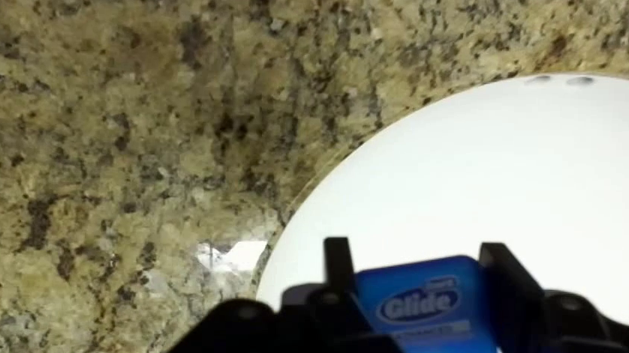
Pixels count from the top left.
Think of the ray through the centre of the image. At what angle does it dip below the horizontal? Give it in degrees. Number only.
80

